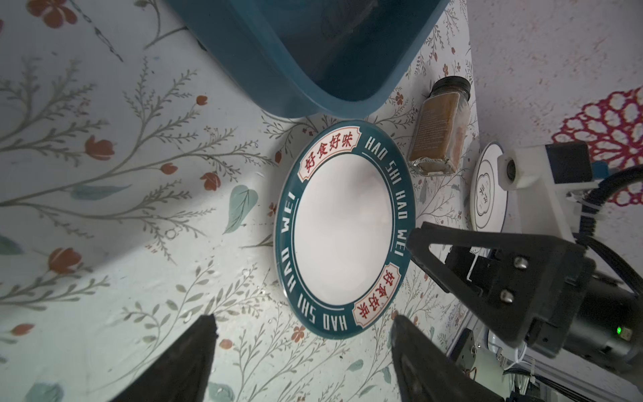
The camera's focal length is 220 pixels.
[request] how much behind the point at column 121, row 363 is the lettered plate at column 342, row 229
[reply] 8.8 cm.
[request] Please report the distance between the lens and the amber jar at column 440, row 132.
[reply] 25.0 cm.
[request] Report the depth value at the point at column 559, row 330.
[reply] 13.8 cm.
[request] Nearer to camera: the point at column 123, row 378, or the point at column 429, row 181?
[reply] The point at column 123, row 378.
